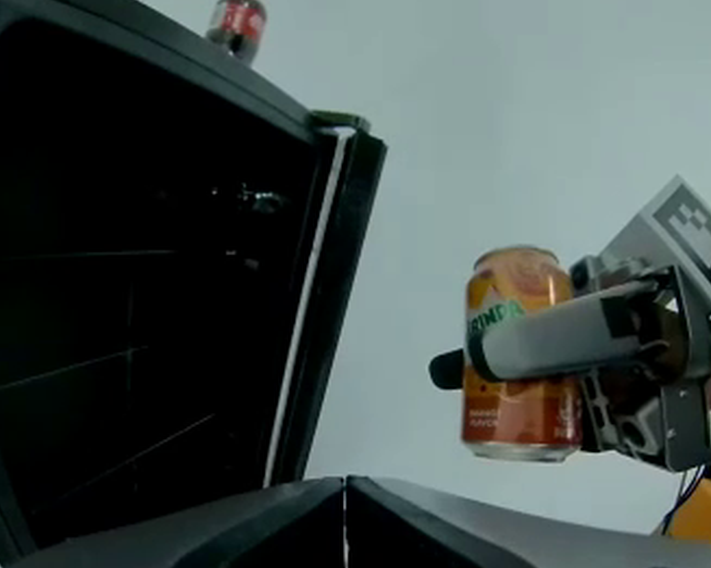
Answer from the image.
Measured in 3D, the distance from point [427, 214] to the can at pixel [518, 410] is 641 millimetres.
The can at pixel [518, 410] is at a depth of 137 millimetres.
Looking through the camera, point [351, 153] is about 378 millimetres away.
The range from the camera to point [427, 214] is 734 millimetres.
